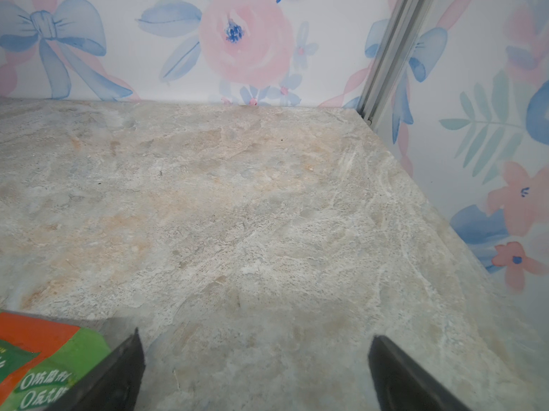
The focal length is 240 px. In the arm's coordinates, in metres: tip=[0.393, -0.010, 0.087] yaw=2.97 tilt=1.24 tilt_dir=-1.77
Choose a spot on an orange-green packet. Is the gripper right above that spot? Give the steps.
Orange-green packet: pixel (21, 358)
Where the gripper would land: (244, 392)
Offset right in the image ≈ -0.129 m
Offset up in the image ≈ 0.011 m
Image right, in the arm's axes = (cos(yaw), sin(yaw)) = (cos(2.97), sin(2.97)) = (-0.985, 0.171)
Image up, in the arm's axes = (-sin(yaw), cos(yaw)) = (-0.171, -0.985)
Move = offset right × image right + offset up × image up = -0.129 × (-0.985, 0.171) + 0.011 × (-0.171, -0.985) = (0.125, -0.033) m
Goal = tip + move = (0.393, -0.010) + (0.125, -0.033) = (0.518, -0.043) m
Distance to move = √(0.125² + (-0.033)²) = 0.129 m
Lined up (within 0.02 m)? 0.129 ≥ 0.02, so no
